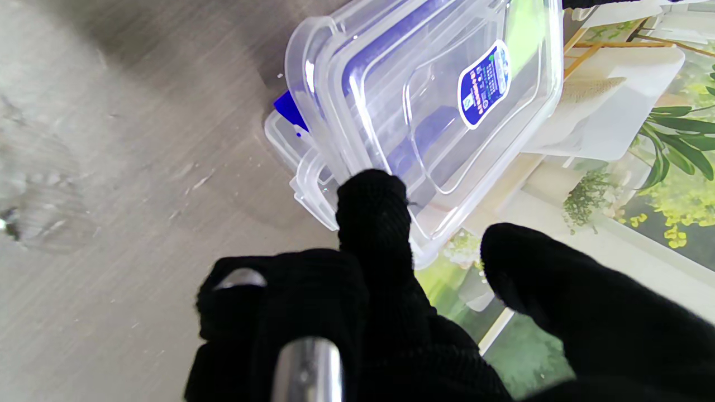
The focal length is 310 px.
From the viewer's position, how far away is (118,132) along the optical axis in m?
0.154

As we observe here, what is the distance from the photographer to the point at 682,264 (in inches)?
14.67

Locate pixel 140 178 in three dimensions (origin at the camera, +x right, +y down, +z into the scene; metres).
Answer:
(-0.130, -0.011, 0.175)

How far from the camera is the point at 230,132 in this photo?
0.659 feet

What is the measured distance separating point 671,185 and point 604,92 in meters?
0.209

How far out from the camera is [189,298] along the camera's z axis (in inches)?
10.31

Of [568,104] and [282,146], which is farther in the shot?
[568,104]

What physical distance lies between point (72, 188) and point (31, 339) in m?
0.107

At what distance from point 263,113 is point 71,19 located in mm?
105

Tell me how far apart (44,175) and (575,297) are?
0.213 metres

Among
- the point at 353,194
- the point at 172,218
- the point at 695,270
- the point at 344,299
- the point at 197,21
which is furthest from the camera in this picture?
the point at 695,270

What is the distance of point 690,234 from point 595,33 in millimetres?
466

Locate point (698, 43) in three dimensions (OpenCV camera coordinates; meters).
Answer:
(0.584, -0.272, 0.516)

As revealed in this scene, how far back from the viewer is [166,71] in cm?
15.5

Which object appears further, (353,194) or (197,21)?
(197,21)

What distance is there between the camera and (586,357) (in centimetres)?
6.3

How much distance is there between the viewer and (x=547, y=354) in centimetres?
40.0

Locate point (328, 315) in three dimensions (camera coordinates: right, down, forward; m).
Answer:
(-0.006, 0.019, 0.050)

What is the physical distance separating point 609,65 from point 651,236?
35.3 cm

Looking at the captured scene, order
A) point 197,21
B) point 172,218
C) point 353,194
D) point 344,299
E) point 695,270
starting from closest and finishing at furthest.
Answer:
1. point 344,299
2. point 353,194
3. point 197,21
4. point 172,218
5. point 695,270

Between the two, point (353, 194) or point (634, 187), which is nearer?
point (353, 194)

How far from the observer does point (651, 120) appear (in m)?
0.476

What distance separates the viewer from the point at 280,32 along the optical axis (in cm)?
18.7
